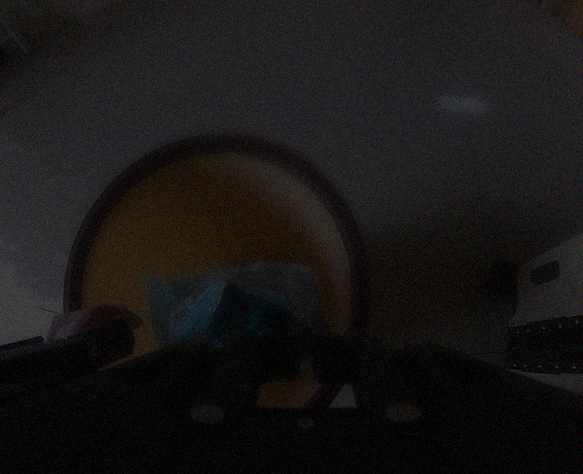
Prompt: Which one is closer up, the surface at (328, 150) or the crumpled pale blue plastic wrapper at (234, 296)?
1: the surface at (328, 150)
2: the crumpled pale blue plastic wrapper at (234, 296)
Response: 2

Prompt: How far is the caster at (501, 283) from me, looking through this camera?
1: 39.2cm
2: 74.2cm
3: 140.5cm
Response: 1

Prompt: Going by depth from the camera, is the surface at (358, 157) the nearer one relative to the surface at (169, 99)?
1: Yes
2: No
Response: 1

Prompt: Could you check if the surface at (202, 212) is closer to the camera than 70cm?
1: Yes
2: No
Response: 1

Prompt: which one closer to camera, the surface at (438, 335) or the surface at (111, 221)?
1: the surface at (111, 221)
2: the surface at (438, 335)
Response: 1

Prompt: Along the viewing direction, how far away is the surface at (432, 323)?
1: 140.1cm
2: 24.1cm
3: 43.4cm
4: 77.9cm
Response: 3

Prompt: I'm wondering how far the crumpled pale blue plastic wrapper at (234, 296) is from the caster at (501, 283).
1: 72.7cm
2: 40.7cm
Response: 2

